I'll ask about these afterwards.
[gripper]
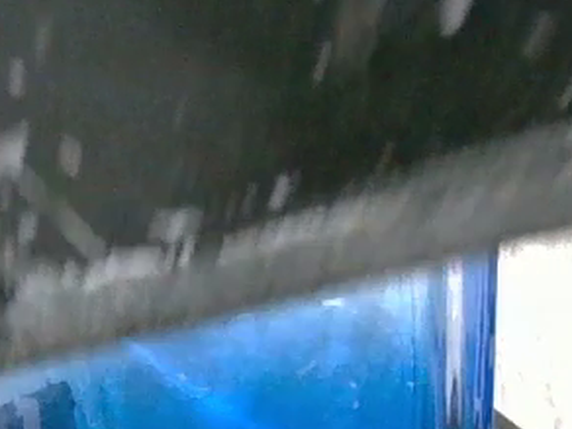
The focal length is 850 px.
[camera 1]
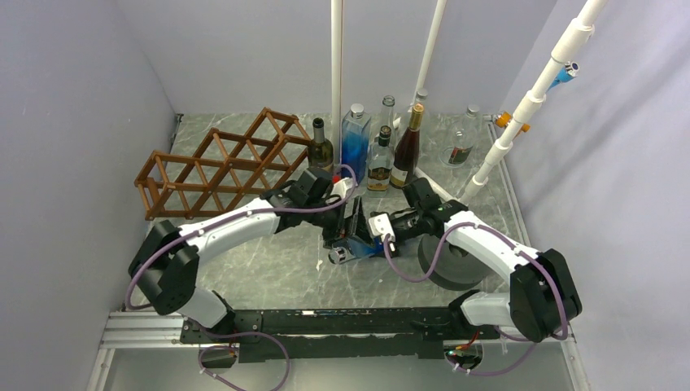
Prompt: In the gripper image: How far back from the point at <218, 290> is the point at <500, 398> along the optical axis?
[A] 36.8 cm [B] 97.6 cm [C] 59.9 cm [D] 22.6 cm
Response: [D] 22.6 cm

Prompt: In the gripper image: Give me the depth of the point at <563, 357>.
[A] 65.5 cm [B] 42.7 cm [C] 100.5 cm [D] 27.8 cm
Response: [D] 27.8 cm

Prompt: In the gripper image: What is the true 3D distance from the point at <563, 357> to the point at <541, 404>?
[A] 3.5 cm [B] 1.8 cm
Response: [B] 1.8 cm

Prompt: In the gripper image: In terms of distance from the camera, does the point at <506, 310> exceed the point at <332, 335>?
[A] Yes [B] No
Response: [A] Yes

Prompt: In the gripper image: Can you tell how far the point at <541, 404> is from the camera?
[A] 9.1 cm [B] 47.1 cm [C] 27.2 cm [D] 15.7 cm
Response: [C] 27.2 cm

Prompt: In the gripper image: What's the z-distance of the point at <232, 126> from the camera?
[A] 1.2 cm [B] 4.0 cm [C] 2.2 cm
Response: [B] 4.0 cm

